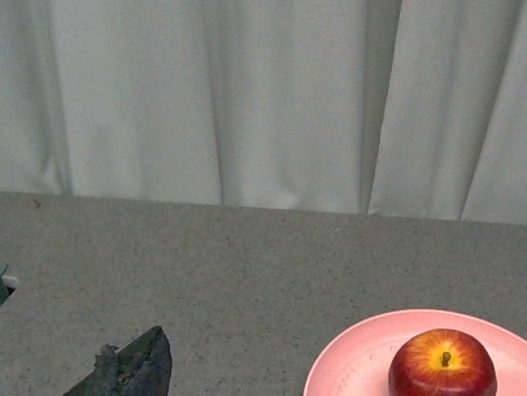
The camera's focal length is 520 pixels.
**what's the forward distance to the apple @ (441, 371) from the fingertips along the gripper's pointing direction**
The apple @ (441, 371): 20.0 centimeters.

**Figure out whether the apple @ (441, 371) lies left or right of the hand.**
Confirmed: right.

